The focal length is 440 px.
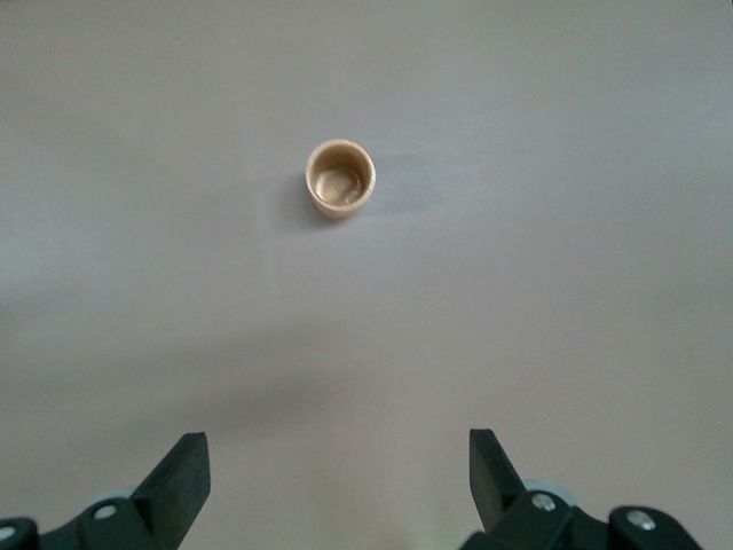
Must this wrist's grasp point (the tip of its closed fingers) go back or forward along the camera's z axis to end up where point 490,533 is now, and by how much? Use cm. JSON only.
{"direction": "back", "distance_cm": 7.1}

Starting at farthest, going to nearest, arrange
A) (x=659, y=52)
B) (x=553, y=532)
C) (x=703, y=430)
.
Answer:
(x=703, y=430) > (x=659, y=52) > (x=553, y=532)

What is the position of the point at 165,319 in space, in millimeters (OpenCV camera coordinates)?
(-297, 62, 644)

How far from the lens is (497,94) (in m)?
0.66

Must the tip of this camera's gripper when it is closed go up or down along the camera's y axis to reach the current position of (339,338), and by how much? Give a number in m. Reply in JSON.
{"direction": "down", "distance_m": 0.033}

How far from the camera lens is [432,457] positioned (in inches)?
27.20

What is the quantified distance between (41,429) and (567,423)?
797mm

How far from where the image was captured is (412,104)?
0.65 meters

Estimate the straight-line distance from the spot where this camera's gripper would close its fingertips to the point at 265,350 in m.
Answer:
0.52

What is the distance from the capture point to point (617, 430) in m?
0.71

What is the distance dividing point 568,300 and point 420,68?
16.42 inches

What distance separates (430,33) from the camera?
2.102 feet

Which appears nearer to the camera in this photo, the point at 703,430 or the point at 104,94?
the point at 104,94

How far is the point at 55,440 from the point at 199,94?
0.55 meters

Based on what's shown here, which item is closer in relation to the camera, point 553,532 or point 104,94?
point 553,532

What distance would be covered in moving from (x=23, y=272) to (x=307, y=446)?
0.48m

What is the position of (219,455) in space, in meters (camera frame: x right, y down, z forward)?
(-0.226, 0.270, 0.665)

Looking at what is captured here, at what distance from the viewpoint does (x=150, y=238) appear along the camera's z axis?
633 mm

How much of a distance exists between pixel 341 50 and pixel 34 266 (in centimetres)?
53.5

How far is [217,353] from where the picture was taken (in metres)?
0.65

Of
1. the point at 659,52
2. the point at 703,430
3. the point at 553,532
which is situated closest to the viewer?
the point at 553,532

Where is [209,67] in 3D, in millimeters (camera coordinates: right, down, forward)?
(-227, -296, 621)

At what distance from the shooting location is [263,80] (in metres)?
0.63

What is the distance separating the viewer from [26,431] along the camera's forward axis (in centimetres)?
64.0

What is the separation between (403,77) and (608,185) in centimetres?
35.4

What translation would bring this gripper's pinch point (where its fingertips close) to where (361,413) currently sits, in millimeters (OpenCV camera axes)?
(-2, 148, 513)

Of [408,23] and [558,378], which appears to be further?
[558,378]
